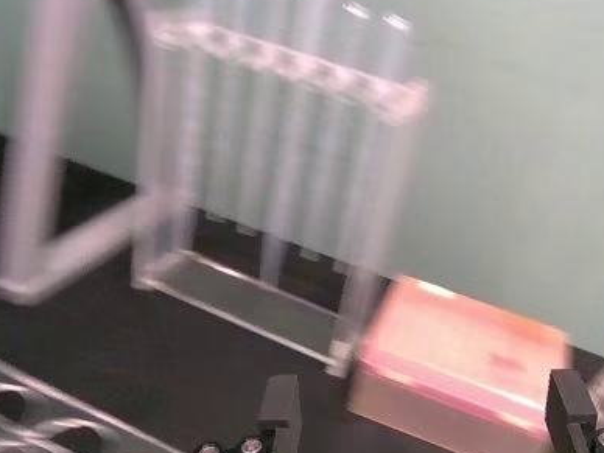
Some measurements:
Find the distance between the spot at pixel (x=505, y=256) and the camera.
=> 78.4 centimeters
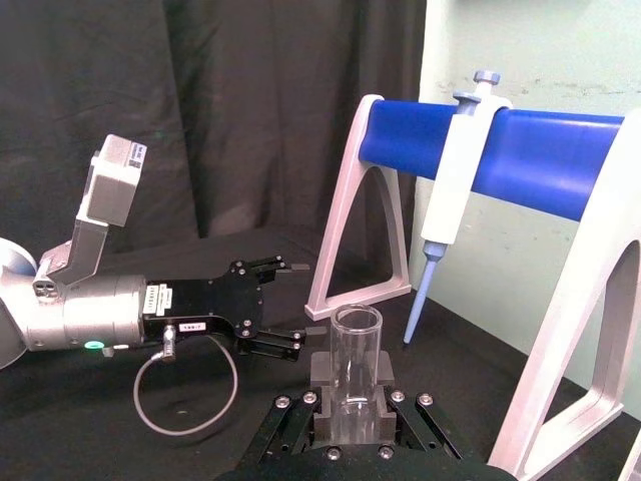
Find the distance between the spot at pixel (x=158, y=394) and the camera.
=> 39.9 centimeters
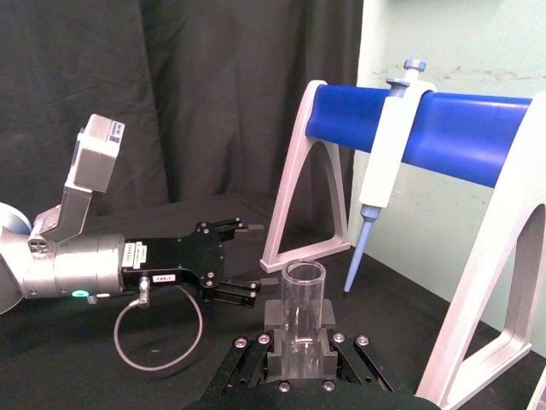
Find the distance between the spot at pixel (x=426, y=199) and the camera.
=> 79.4 centimeters
